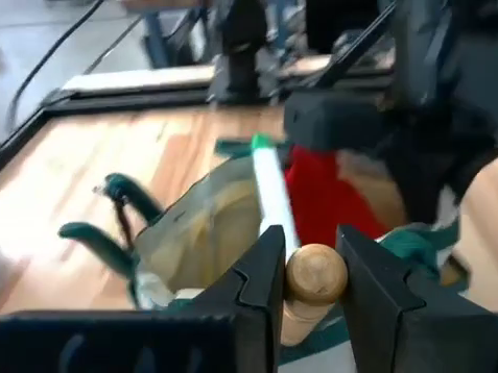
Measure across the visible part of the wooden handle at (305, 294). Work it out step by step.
True size ≈ 1.3 cm
Edge pixels: (287, 293), (338, 297)
Size in the image = √((338 - 287)² + (297 - 293)²) = 51 px
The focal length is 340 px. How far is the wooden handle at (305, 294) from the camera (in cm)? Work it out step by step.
Depth = focal length × true size / size in the image = 340 × 1.3 / 51 = 8.7 cm
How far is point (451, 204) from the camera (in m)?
0.22
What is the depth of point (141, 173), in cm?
49.6
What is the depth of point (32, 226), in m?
0.43
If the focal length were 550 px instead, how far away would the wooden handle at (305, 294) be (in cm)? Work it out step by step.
Depth = focal length × true size / size in the image = 550 × 1.3 / 51 = 14.0 cm
